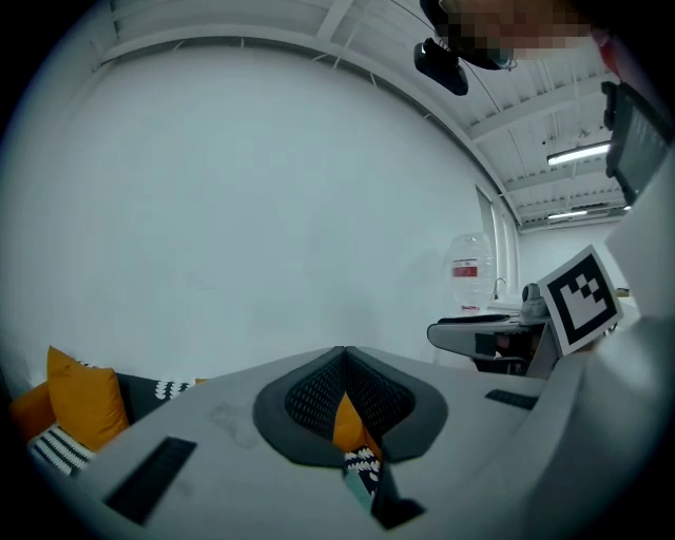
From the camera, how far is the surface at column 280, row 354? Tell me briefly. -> Somewhere near 0.523 metres.
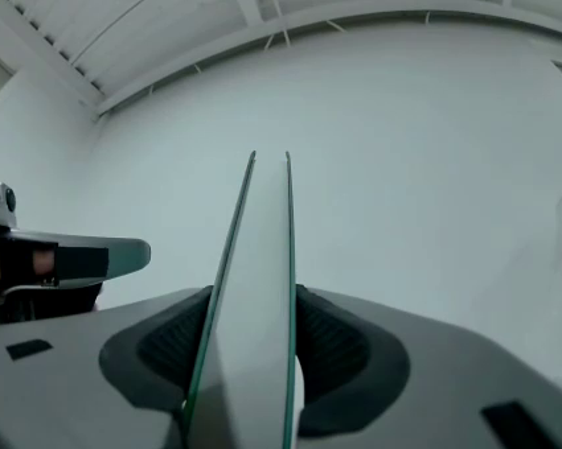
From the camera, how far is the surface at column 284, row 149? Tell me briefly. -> Somewhere near 0.728 metres.
